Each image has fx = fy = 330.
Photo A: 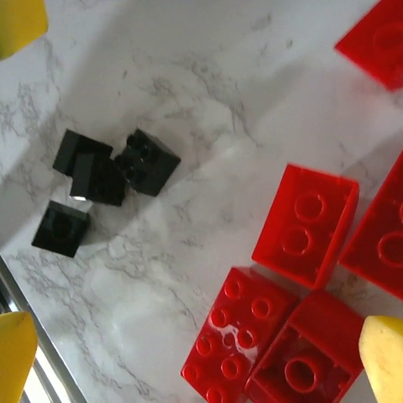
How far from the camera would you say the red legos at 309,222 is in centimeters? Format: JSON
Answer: {"result_cm": 14.4}
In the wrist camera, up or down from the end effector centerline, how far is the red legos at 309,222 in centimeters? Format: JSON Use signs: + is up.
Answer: {"up_cm": 0.4}
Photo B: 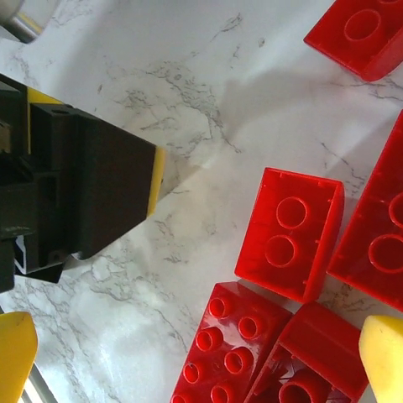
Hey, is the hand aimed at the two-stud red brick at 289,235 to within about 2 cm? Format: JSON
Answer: {"result": false}
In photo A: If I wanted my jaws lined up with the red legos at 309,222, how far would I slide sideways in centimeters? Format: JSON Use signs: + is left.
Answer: {"left_cm": -4.8}
